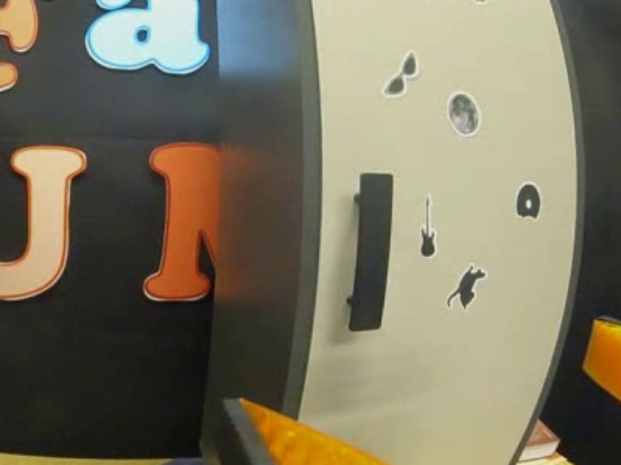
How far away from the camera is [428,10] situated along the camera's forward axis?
0.52 meters

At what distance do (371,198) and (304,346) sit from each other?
0.17 metres

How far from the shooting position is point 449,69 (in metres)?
0.53

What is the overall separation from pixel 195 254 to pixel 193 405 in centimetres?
38.8

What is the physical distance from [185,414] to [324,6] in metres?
0.96

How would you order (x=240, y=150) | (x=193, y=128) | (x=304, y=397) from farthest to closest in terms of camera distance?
1. (x=193, y=128)
2. (x=240, y=150)
3. (x=304, y=397)

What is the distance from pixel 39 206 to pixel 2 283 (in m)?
0.20

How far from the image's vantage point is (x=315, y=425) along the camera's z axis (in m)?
0.52

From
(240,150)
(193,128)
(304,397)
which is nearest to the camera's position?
(304,397)

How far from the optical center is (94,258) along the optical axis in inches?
36.69

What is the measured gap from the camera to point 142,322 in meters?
0.98

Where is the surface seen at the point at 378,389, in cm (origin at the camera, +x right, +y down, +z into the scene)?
(8.8, 19.3, 53.4)

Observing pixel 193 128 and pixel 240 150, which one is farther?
pixel 193 128

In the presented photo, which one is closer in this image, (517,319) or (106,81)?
(517,319)

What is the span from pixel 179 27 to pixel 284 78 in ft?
1.96

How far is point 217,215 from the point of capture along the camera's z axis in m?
1.01

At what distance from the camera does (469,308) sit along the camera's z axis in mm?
566

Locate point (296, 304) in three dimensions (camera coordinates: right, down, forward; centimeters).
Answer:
(-1.1, 7.9, 49.6)

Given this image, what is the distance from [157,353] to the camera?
99.9 centimetres

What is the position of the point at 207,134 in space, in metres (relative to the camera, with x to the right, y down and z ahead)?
(-0.206, -0.228, 1.002)

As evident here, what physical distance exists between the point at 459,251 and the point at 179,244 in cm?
61.7

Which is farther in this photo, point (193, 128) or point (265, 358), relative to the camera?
point (193, 128)

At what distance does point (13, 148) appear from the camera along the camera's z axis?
0.86 m
